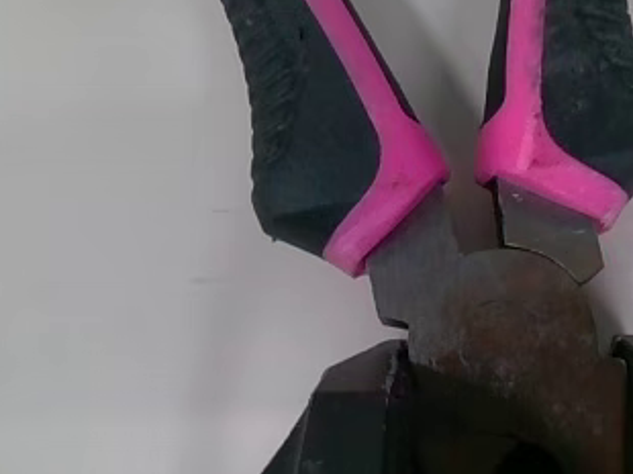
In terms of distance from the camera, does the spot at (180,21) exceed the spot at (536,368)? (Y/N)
Y
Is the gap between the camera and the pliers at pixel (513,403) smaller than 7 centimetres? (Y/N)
N
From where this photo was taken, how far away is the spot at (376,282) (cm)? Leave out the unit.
9.3
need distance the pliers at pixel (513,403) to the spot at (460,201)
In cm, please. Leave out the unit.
3.2
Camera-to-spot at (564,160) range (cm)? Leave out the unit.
9.0
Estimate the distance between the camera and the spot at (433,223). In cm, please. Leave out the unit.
9.2
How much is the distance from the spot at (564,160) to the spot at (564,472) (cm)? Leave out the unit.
3.5
